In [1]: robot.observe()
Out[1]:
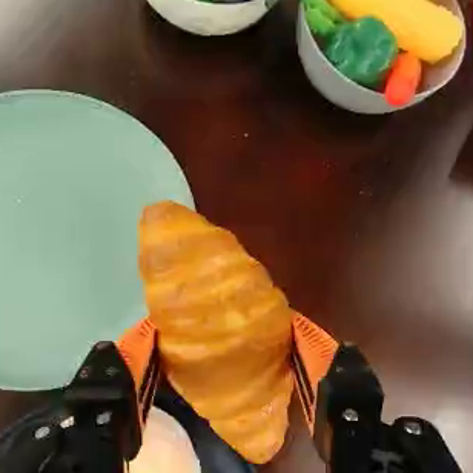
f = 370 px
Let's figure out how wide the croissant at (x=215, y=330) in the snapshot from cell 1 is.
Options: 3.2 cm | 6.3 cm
6.3 cm

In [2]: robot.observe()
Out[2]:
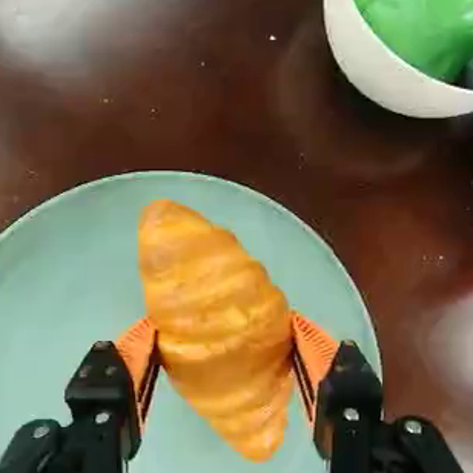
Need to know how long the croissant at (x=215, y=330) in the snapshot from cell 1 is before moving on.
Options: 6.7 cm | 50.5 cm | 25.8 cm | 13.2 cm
13.2 cm

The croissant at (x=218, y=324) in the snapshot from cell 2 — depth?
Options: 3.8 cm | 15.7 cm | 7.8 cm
15.7 cm

